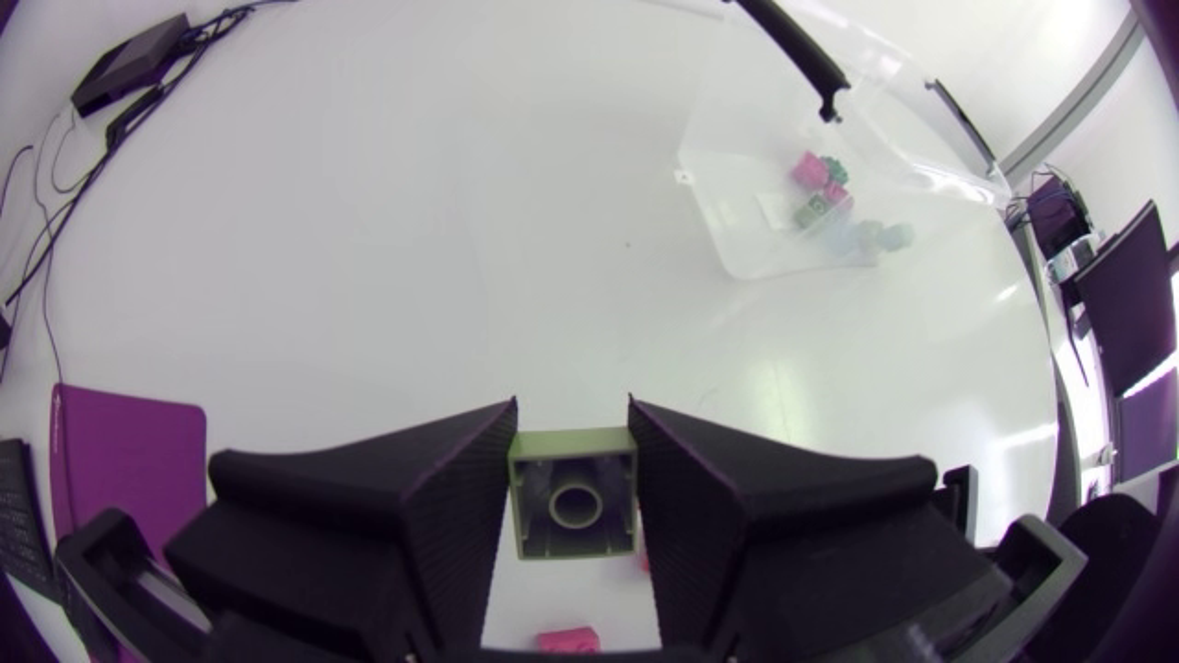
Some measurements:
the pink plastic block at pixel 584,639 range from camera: 0.172 meters
